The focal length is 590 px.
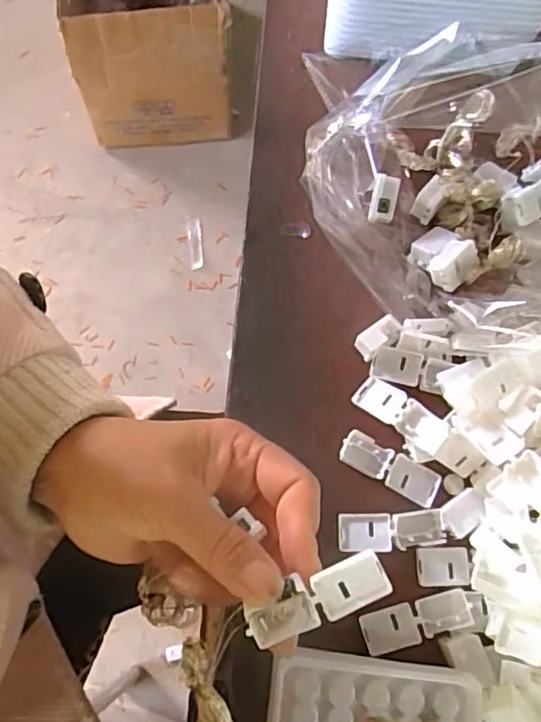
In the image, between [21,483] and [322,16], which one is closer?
[21,483]

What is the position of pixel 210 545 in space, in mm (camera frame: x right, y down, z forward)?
(-23, 72, 231)

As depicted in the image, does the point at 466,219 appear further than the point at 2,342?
Yes

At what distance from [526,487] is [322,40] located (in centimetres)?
30.7

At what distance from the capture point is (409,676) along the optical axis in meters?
0.279

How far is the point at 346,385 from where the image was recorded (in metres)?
0.343

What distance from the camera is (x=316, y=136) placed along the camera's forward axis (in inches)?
10.97

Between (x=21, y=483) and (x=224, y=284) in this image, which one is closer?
(x=21, y=483)

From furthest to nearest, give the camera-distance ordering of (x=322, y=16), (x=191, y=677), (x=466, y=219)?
(x=322, y=16), (x=466, y=219), (x=191, y=677)

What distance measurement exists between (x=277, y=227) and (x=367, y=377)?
0.357 feet

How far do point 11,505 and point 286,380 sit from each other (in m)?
0.158

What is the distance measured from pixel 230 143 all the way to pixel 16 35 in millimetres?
570

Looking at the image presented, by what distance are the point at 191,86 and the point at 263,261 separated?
2.665 feet

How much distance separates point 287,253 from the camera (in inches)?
14.21

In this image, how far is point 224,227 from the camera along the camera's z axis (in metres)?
1.163

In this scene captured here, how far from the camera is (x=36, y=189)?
1.160 metres

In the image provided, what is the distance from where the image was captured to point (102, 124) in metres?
1.115

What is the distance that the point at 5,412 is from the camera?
26.9 centimetres

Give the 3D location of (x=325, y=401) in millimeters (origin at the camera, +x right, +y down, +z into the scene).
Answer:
(31, 23, 341)

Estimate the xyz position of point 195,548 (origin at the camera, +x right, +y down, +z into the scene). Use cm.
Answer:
(-3.0, 7.4, 23.4)

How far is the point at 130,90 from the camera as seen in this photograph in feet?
3.414

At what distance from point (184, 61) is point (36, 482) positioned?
2.985ft

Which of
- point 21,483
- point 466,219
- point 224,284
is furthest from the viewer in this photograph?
point 224,284
